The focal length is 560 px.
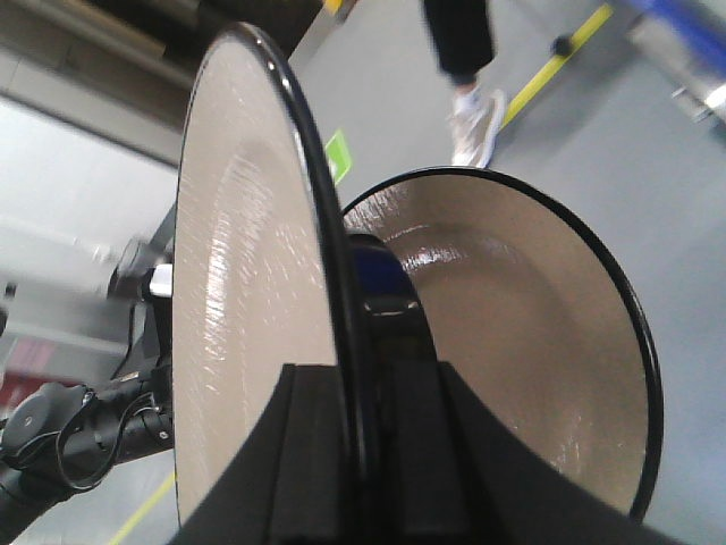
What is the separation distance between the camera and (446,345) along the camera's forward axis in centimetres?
25.5

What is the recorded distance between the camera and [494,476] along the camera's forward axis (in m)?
0.08

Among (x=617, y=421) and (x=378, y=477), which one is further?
(x=617, y=421)

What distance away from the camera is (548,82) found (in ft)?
5.43

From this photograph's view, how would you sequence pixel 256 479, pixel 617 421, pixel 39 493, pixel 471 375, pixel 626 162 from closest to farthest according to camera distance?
pixel 256 479 < pixel 617 421 < pixel 471 375 < pixel 39 493 < pixel 626 162

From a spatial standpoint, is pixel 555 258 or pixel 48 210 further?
pixel 48 210

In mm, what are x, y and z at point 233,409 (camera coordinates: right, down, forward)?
(-54, 65, 235)

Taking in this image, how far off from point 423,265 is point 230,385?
101 millimetres

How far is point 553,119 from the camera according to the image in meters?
1.60

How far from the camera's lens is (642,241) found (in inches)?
49.93

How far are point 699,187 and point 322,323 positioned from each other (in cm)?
130.9

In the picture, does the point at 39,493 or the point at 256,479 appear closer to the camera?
the point at 256,479

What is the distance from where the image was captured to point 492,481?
0.08 metres

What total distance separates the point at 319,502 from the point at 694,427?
1.20 meters

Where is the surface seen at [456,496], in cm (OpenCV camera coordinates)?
(1.2, 3.2, 7.5)

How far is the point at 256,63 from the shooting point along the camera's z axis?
13.8 centimetres

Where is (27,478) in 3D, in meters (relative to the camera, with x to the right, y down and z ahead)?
(-0.286, 0.191, 0.481)

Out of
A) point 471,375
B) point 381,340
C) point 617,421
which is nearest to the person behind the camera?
point 381,340

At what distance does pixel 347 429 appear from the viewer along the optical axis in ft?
0.29

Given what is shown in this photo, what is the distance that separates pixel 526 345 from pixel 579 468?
5.1 cm

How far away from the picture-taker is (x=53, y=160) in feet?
10.24

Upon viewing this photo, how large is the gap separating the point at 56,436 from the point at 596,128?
1400 mm

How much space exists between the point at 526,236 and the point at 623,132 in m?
1.34
